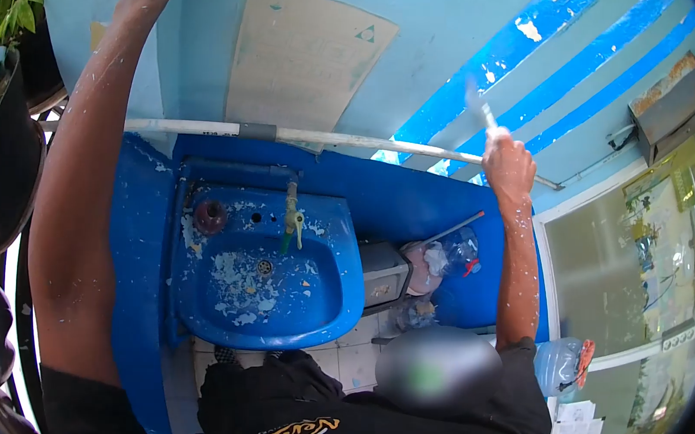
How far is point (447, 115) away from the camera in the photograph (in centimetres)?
53.9

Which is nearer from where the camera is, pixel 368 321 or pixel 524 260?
pixel 524 260

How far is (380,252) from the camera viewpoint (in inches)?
45.53

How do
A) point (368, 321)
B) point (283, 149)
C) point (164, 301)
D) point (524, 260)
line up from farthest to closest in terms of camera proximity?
point (368, 321) → point (283, 149) → point (164, 301) → point (524, 260)

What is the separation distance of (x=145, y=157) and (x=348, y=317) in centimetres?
67.7

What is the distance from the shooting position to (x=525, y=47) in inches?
13.43

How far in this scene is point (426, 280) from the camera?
4.674ft

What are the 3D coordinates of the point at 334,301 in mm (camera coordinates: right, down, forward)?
(-38, 265, 801)

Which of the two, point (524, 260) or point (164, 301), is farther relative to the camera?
point (164, 301)

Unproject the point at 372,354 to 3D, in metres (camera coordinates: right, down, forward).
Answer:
(0.172, 0.931, 1.612)

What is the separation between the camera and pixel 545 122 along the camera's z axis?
0.553 metres

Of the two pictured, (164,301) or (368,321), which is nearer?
(164,301)

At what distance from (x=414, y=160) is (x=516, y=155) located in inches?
15.33

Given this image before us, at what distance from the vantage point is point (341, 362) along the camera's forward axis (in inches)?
60.32

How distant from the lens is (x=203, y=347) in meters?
1.178

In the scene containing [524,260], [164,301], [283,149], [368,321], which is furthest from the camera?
[368,321]

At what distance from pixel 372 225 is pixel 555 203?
37.07 inches

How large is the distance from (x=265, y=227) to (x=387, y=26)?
604 mm

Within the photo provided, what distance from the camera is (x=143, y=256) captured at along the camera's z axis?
367 millimetres

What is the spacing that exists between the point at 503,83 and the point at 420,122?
25.2 cm

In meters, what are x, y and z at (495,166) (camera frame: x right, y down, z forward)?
(0.220, -0.071, 0.346)

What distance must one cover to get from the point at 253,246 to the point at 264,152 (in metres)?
0.357

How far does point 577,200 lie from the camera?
0.877 metres
